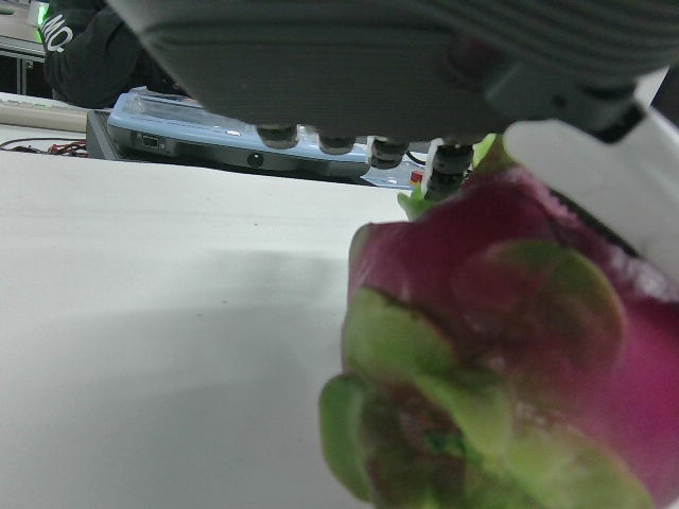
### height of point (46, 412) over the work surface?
0 mm

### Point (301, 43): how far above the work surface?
126 mm

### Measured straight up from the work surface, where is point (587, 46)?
134 mm

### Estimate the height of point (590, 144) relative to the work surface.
122 mm

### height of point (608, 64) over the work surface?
132 mm

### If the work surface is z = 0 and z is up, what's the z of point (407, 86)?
123 mm

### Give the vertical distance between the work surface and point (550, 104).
126 mm

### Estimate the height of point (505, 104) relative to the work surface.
124 mm

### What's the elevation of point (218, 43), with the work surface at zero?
123 mm

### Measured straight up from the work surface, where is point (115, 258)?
0 mm

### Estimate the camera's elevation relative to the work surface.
126 mm

